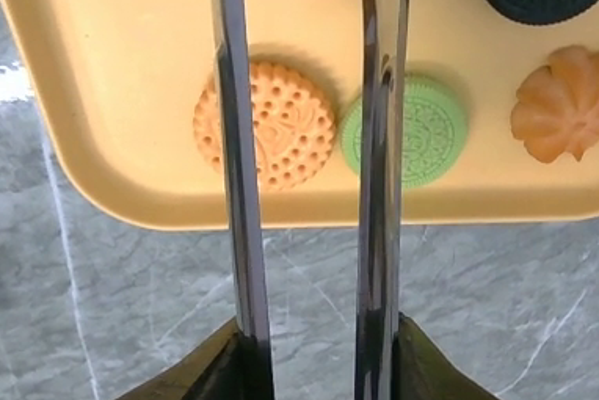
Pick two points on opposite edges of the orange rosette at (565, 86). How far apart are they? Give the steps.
Physical span ≈ 3.5 cm
Edge pixels: (548, 56), (597, 142)
Apparent span = √((597 − 548)² + (142 − 56)²) = 99 px
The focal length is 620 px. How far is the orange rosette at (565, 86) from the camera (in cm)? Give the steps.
Depth = focal length × physical span ÷ apparent span = 620 × 3.5 ÷ 99 = 21.9 cm
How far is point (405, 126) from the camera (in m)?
0.21
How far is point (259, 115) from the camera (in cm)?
20.4
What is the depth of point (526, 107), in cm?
21.4
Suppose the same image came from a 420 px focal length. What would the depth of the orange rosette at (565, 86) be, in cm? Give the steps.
Depth = focal length × physical span ÷ apparent span = 420 × 3.5 ÷ 99 = 14.8 cm
